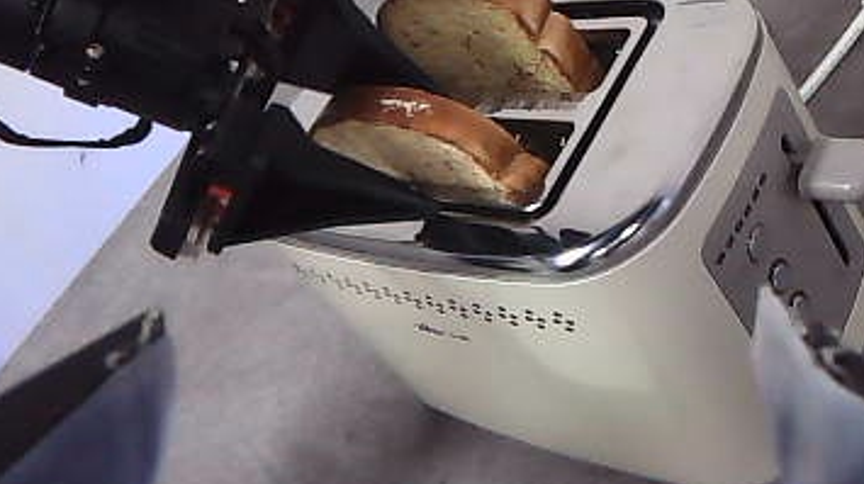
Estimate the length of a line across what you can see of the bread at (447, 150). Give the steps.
Actual size: about 9.1 cm
Edges: (335, 98), (538, 192)
Apparent size = sqrt((538 - 335)^2 + (192 - 98)^2) = 224 px
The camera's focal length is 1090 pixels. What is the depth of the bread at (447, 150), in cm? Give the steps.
Depth = focal length * actual size / apparent size = 1090 * 9.1 / 224 = 44.3 cm
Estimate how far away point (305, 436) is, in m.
0.658
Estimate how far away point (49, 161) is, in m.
1.477
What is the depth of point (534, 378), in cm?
47.3
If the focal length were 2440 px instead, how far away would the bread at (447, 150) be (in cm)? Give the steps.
Depth = focal length * actual size / apparent size = 2440 * 9.1 / 224 = 99.1 cm
